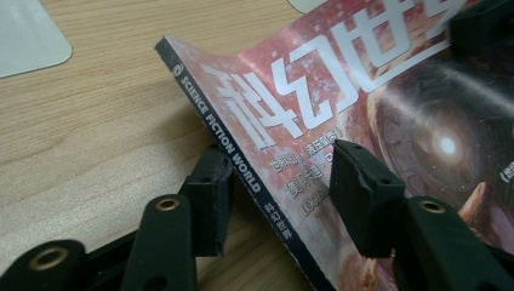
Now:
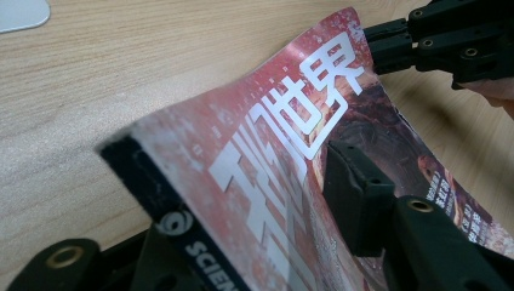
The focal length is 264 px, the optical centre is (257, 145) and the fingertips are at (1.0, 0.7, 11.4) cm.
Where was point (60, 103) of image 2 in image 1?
[71, 127]
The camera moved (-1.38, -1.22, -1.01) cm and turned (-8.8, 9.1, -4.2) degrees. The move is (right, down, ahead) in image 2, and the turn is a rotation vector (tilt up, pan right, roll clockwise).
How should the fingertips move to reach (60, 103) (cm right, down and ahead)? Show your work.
In image 1: (71, 127)
Lens distortion: small
With the camera's turn undone = (71, 127) rotated by (8.8, -9.1, 4.2) degrees = (-4, 62)
Shift in x = -4 − 60 = -64 px
Pixels from centre = -4 − 257 = -261 px
Depth = (focal length × move right − pixels from centre × move ahead) / shift = (264 × (-1.38) − (-261) × (-1.01)) / (-64) = (-364.32 − 263.61) / (-64) = -627.93 / (-64) = 9.8 cm
Right of the camera = (x − centre x) × depth / focal length = (60 − 257) × 9.8 / 264 = -7.3 cm
Down from the camera = (y − centre y) × depth / focal length = (103 − 145) × 9.8 / 264 = -1.6 cm
Offset = (right, down, depth) − fingertips = (-7.3, -1.6, 9.8) − (1.0, 0.7, 11.4) = (-8.3, -2.3, -1.6) cm
Would the fingertips close on that exact spot? no
